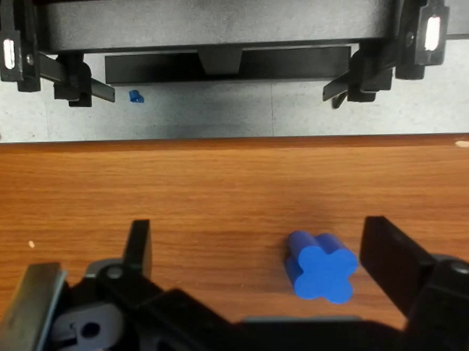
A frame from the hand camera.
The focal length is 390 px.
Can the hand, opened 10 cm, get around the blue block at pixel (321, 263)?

Yes

